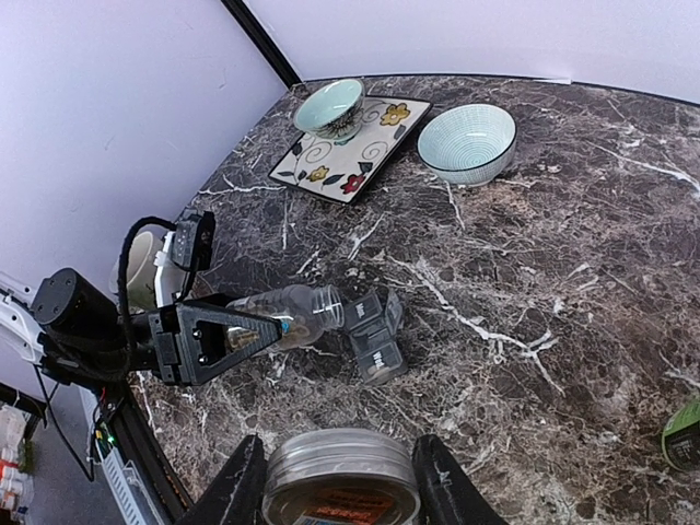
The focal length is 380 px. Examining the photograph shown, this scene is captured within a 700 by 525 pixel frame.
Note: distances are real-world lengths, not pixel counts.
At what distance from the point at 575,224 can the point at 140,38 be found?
82.1cm

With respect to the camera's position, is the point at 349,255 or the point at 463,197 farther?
the point at 349,255

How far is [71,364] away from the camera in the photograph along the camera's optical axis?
307 millimetres

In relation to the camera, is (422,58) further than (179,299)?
Yes

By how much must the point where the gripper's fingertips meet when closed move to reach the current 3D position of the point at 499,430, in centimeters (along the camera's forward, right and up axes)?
(16.3, 12.5, -8.0)

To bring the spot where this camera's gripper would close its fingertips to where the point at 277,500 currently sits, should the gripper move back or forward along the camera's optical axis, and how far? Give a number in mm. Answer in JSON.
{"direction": "back", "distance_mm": 18}

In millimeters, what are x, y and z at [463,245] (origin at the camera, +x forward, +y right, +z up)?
(368, 126, 18)

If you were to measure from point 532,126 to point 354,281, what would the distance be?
0.964 feet

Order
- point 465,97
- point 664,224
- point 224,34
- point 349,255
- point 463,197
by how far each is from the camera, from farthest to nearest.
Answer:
1. point 224,34
2. point 465,97
3. point 349,255
4. point 463,197
5. point 664,224

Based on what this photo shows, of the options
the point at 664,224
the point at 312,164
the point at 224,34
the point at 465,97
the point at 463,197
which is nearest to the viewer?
the point at 664,224

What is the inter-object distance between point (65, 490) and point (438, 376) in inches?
26.69

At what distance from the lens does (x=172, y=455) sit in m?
0.40

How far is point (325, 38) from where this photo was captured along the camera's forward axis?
68.2 centimetres

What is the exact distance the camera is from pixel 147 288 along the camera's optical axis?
43.4 cm

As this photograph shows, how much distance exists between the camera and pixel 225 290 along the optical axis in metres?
0.52

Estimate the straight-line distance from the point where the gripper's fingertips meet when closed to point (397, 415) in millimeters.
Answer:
234

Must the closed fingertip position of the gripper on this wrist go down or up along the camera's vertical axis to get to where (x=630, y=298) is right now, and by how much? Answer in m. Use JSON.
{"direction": "up", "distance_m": 0.022}

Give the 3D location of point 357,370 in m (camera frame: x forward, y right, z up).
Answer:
(0.351, 0.017, -0.103)

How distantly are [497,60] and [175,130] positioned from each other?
2.113 feet

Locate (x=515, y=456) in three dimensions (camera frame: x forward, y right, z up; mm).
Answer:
(239, 134, -148)

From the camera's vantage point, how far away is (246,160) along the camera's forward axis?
720 millimetres

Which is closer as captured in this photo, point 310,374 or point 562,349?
point 562,349

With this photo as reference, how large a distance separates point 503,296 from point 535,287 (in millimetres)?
31

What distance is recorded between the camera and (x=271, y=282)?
48.0 cm

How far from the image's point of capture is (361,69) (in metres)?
0.70

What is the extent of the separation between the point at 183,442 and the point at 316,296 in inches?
11.30

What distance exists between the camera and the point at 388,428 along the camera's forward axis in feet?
1.00
